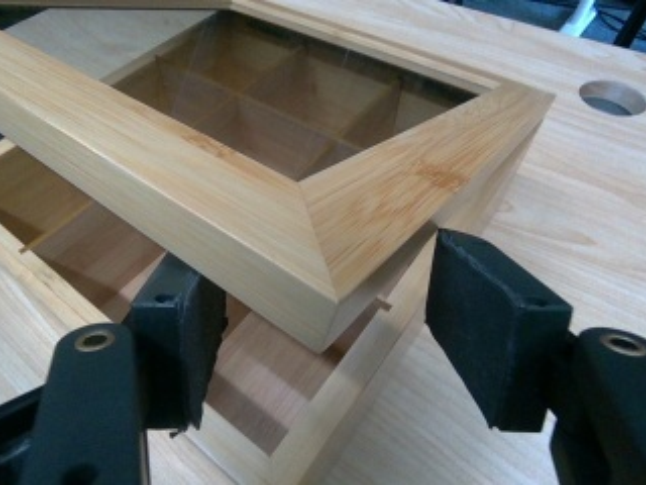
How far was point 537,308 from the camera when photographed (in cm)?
7.1

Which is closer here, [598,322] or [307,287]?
[307,287]

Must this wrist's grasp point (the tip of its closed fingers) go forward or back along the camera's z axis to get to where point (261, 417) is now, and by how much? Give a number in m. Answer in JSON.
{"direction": "forward", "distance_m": 0.096}

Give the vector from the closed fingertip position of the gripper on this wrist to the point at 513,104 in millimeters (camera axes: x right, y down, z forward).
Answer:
(92, -73, 106)

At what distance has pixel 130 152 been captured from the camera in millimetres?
92

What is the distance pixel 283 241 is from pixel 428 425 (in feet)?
0.561

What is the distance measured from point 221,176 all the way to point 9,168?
0.662 ft

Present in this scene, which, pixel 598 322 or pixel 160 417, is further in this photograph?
pixel 598 322

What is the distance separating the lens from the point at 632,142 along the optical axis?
346 mm

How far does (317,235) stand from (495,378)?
4.0 cm

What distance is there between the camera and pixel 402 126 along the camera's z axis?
28.2 centimetres

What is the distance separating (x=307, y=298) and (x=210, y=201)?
0.028 metres

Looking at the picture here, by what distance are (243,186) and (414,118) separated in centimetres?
21.0

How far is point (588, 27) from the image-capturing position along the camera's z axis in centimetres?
159.1

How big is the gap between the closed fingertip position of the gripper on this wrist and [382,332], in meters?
0.060

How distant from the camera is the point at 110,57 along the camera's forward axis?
0.404 m

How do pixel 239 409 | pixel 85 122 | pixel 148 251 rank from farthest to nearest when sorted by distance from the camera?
pixel 148 251
pixel 239 409
pixel 85 122

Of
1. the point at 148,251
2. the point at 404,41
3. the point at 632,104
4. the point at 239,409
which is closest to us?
the point at 239,409

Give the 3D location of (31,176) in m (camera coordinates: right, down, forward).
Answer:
(-0.167, -0.038, 0.237)

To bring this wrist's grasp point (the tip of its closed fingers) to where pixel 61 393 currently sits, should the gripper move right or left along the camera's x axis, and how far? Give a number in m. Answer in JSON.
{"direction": "left", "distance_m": 0.031}

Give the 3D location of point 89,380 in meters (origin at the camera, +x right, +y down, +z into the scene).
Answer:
(-0.030, 0.018, 0.054)

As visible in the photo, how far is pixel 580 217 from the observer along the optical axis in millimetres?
299

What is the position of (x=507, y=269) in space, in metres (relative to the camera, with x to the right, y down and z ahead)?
(0.033, 0.005, 0.082)

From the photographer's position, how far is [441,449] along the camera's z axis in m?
0.209

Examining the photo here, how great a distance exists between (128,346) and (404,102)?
0.248 meters

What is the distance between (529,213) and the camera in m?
0.300
